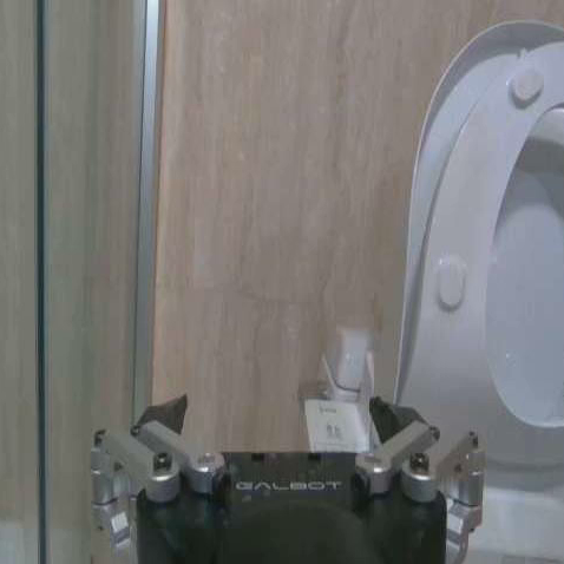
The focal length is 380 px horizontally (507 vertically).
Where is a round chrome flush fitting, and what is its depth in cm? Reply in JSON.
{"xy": [526, 85], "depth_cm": 44.5}
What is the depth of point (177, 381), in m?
0.758
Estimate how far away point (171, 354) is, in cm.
76.0
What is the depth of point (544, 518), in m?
0.407
